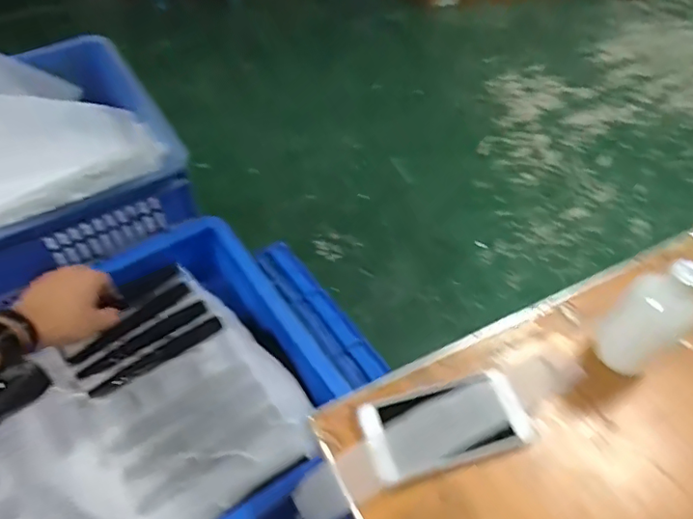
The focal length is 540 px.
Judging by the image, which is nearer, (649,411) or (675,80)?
(649,411)

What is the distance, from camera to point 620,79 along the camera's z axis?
2136mm

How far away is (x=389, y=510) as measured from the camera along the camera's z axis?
1.558 ft

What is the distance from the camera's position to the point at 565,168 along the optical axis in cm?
185.0

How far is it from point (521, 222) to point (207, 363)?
1.197 m

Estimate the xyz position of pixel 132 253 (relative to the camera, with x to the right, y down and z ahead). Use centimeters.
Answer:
(-30.5, -0.9, 77.7)

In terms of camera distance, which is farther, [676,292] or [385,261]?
[385,261]

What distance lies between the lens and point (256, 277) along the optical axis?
2.927 feet

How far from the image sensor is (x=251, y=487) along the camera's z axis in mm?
604

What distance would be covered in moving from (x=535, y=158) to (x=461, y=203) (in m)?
0.382

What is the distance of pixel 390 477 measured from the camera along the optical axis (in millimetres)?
487

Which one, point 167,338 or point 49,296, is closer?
point 49,296

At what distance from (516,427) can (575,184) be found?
4.594 feet

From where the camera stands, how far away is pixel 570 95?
2.056 metres

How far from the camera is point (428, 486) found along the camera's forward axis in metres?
0.482

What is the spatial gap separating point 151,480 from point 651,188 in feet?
5.465

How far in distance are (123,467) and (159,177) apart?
0.362 m

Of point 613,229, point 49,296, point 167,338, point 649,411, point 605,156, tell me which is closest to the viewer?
point 649,411

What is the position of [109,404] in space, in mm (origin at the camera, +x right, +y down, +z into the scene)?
(-285, 174, 654)

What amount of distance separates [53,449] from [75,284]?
0.188 metres

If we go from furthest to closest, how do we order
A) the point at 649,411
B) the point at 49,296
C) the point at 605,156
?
the point at 605,156 > the point at 49,296 > the point at 649,411

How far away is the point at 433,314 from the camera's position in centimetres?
147.6

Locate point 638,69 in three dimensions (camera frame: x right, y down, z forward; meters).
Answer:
(1.153, -0.749, 2.150)
